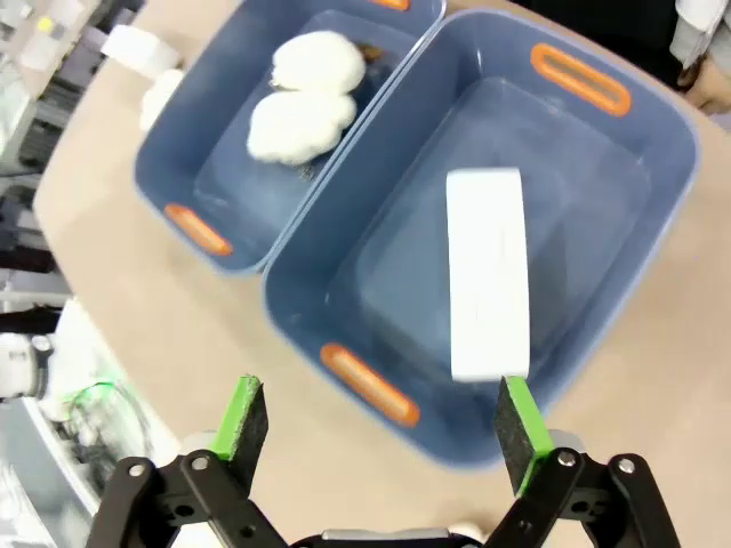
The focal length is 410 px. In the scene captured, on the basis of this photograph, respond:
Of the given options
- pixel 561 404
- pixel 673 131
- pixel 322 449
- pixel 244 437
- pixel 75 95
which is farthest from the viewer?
pixel 75 95

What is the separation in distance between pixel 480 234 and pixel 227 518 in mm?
208

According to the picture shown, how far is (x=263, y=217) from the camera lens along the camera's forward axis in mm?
388

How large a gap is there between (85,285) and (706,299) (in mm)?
721

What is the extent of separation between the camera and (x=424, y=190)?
33.5 cm

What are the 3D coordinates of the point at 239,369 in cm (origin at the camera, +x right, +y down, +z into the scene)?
(-12.7, 8.6, 39.3)

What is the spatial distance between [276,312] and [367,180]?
0.117 m

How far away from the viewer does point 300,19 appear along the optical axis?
380 mm

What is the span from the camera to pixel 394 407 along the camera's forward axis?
0.263 meters

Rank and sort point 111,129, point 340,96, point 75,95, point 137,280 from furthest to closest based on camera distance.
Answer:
point 75,95 > point 111,129 > point 137,280 > point 340,96

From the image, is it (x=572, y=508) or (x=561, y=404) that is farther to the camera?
(x=561, y=404)

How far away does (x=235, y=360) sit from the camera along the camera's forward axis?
395mm

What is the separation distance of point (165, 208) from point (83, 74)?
2.629 meters

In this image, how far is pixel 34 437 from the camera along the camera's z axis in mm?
697

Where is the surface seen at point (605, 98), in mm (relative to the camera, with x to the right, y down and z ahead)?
(172, -132, 244)

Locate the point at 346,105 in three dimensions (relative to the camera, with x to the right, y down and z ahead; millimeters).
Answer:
(-17, -147, 324)

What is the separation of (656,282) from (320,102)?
0.312m

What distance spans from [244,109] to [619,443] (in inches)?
18.79

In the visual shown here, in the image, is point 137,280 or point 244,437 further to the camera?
point 137,280

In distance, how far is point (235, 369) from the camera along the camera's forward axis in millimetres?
394

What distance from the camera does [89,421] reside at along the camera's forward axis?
2.157 ft

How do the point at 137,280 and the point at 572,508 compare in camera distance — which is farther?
the point at 137,280

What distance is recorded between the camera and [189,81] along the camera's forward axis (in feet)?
1.100
